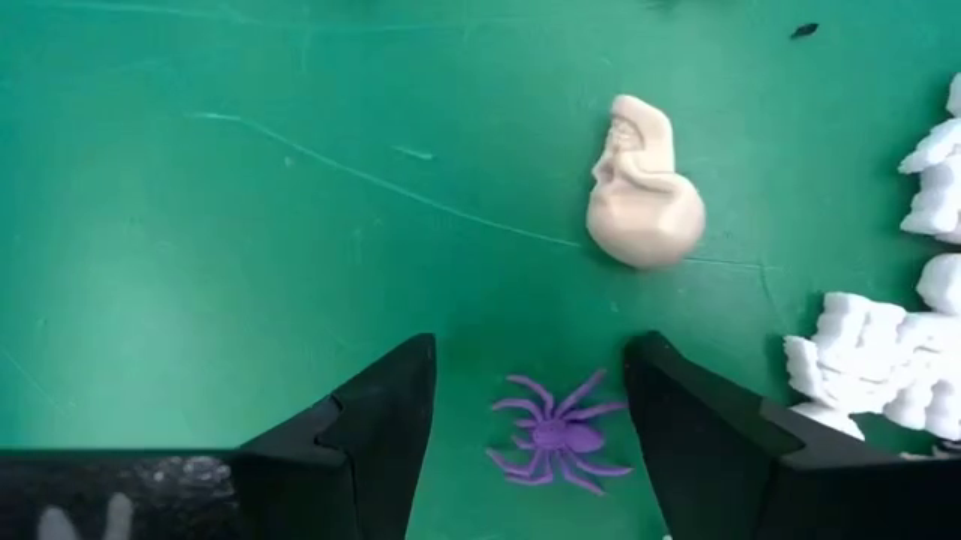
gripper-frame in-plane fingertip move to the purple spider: 0.7 cm right, 1.5 cm down
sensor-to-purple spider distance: 10.5 cm
